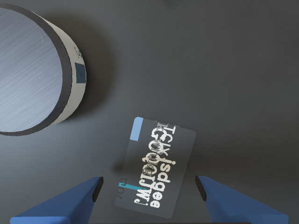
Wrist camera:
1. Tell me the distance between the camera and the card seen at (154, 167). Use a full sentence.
The camera sees the card seen at (154, 167) at a depth of 159 millimeters.
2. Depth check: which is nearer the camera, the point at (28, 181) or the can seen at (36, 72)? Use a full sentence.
Comparing the point at (28, 181) and the can seen at (36, 72), the smaller distance from the camera belongs to the can seen at (36, 72).
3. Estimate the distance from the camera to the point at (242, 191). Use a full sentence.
Looking through the camera, the point at (242, 191) is about 162 millimeters away.
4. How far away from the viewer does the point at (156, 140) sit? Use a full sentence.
From the look of it, the point at (156, 140) is 155 millimeters from the camera.
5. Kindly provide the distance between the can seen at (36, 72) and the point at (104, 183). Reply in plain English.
Straight-line distance, the can seen at (36, 72) to the point at (104, 183): 107 millimeters.
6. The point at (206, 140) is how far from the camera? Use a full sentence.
From the viewpoint of this photo, the point at (206, 140) is 155 millimeters away.
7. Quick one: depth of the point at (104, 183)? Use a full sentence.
From the lens, the point at (104, 183) is about 163 millimeters away.
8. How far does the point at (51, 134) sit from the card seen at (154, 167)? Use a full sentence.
Going straight from the card seen at (154, 167) to the point at (51, 134) covers 94 millimeters.
